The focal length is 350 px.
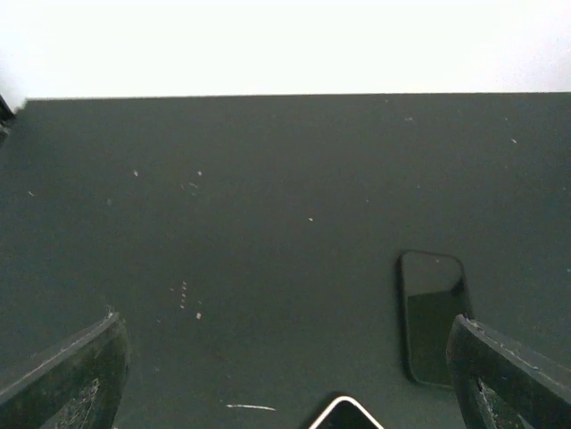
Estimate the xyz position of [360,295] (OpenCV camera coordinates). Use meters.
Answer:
(0.082, 0.086, 0.385)

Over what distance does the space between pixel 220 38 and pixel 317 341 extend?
0.45m

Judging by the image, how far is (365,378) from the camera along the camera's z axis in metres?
0.33

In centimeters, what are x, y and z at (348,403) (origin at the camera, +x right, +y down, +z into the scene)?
(5.5, 16.4, 30.7)

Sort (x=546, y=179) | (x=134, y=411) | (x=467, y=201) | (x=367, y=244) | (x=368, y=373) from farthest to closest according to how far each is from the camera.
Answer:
(x=546, y=179)
(x=467, y=201)
(x=367, y=244)
(x=368, y=373)
(x=134, y=411)

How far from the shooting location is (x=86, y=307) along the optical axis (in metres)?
0.35

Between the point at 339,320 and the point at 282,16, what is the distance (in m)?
0.43

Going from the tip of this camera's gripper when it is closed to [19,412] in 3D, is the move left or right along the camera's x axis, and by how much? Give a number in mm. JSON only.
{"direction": "left", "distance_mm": 45}

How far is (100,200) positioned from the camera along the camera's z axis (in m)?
0.44

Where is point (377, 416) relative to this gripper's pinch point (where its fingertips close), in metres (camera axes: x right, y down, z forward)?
(0.081, 0.146, 0.217)

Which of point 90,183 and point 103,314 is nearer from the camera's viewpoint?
point 103,314

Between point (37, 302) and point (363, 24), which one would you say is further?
point (363, 24)

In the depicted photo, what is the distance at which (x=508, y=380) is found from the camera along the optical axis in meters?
0.07

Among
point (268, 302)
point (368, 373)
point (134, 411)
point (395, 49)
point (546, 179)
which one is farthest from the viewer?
point (395, 49)

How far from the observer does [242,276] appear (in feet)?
1.27

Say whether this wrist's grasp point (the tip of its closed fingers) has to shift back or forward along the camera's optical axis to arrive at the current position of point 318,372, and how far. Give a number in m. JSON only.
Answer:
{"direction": "forward", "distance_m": 0.236}

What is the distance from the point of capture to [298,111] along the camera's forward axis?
583mm

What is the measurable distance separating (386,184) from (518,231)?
18.1cm

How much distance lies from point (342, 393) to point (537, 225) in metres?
0.35

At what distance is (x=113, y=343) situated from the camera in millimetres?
87

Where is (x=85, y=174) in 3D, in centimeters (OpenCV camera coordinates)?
(-26.9, -5.6, 46.5)

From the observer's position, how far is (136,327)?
0.35 metres

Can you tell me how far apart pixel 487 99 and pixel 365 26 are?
289 mm

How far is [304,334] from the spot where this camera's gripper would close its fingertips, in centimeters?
27.2

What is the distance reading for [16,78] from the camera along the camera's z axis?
52.8cm

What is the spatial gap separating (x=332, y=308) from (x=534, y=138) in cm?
48.6

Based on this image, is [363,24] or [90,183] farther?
[363,24]
